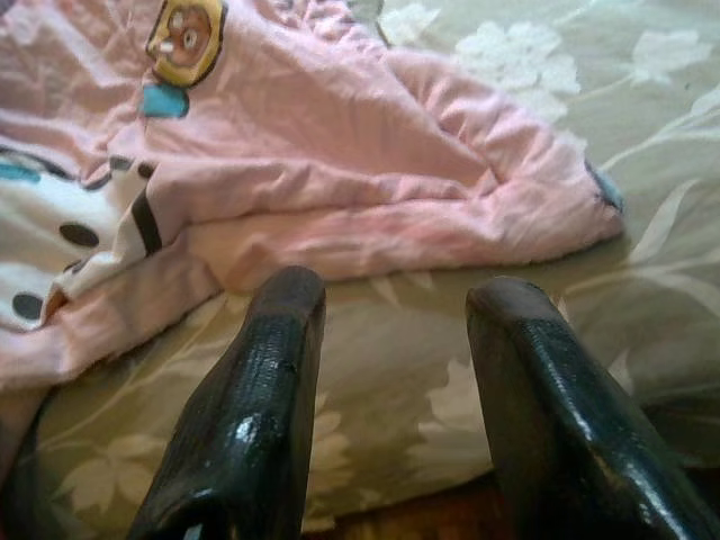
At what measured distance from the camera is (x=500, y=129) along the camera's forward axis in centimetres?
26.1

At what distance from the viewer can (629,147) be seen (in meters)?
0.26

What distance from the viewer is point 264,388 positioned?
0.193 ft

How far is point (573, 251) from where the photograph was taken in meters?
0.24

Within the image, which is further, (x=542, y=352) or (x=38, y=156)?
(x=38, y=156)

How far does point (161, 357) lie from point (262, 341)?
0.765ft

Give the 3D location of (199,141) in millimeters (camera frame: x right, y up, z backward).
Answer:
(-109, 87, -302)

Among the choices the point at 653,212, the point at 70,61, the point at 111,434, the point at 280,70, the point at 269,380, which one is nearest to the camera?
the point at 269,380

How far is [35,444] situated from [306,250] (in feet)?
0.68

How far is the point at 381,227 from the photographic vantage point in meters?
0.25

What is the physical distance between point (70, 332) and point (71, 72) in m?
0.22

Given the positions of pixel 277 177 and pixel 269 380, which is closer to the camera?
pixel 269 380

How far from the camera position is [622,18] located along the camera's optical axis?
31.3 cm

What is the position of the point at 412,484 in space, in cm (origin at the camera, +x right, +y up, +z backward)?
(3.2, -13.5, -28.2)

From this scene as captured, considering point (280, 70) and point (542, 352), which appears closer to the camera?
point (542, 352)

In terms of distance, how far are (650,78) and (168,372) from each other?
35.4cm

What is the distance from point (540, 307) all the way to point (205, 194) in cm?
22.4

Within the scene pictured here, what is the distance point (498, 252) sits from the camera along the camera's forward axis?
0.24 metres

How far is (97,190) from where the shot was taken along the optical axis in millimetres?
299

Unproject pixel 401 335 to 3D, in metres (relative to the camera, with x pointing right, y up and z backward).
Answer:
(0.022, -0.037, -0.251)

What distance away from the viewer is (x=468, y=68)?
0.33 meters

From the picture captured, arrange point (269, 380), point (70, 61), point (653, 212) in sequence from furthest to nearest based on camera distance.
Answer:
point (70, 61)
point (653, 212)
point (269, 380)

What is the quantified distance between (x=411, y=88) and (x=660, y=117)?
15.3 cm
